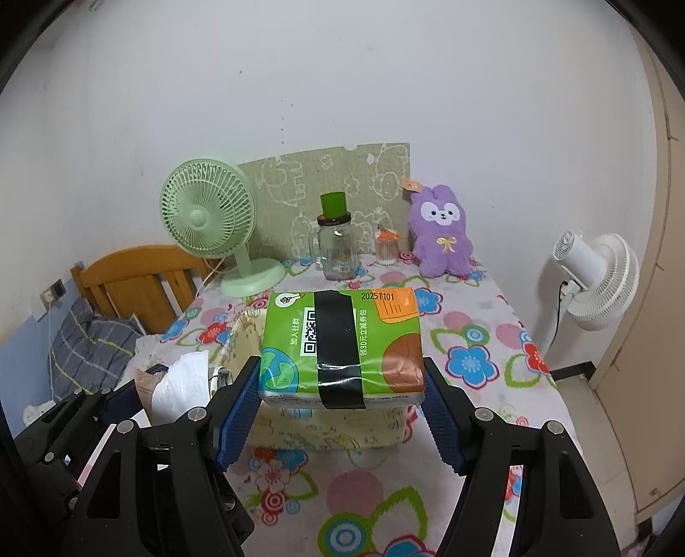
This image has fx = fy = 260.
The camera is separated from the green tissue pack at x=341, y=343 by 0.109 m.
Comparing the purple plush rabbit at x=443, y=238 with the white pack at x=180, y=386, the object at greater depth is the purple plush rabbit.
From the lens, point x=340, y=325 is about 0.114 m away.
In camera coordinates, point x=463, y=353 has a depth of 0.350 m.
